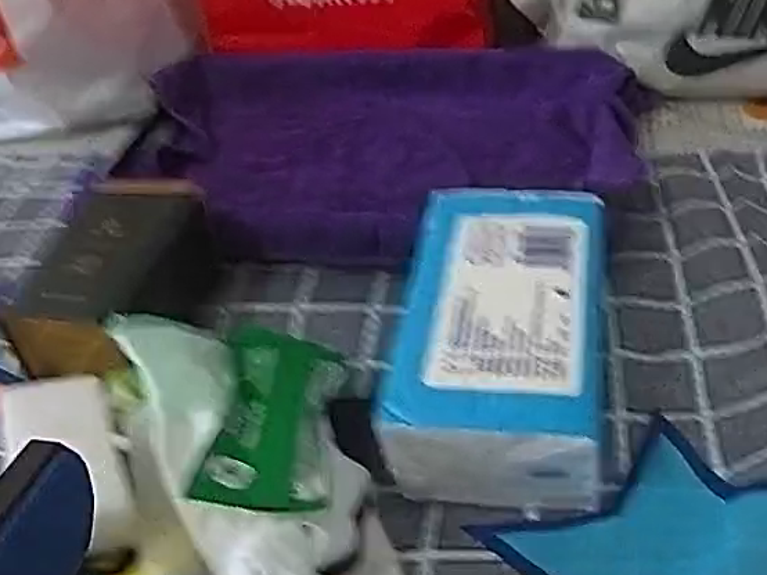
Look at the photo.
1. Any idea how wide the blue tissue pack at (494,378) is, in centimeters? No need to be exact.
9 cm.
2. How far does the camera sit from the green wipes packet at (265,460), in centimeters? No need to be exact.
32 cm.
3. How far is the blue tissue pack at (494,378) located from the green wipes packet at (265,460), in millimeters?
99 mm.
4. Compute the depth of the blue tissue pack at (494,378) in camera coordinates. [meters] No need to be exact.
0.34 m.
